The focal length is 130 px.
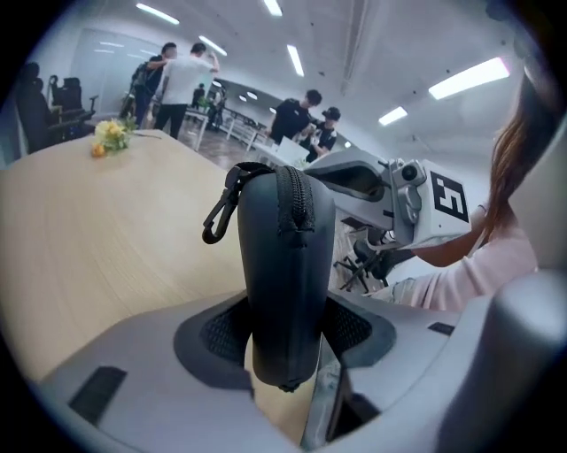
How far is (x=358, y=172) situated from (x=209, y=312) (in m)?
0.181

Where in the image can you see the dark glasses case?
(284, 257)

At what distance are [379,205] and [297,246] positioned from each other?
0.108m

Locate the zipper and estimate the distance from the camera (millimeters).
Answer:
[298, 199], 70 millimeters

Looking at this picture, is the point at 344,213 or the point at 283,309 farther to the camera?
the point at 344,213

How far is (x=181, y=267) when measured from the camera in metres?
0.171

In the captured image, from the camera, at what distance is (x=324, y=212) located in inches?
2.90

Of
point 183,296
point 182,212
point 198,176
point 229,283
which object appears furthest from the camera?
point 198,176

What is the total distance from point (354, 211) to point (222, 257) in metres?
0.220

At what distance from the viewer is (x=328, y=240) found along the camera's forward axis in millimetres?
77

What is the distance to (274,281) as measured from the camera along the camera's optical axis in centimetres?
7.4

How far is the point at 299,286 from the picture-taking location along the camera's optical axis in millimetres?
73

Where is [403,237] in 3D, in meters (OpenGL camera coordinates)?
(0.123, -0.013, -0.112)

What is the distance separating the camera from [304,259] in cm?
7.2

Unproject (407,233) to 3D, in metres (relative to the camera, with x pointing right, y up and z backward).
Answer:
(0.131, -0.009, -0.112)

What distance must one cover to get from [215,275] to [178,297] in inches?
2.61

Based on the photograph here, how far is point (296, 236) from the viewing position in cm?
7.0

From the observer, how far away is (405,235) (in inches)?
4.40

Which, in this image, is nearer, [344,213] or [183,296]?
[344,213]
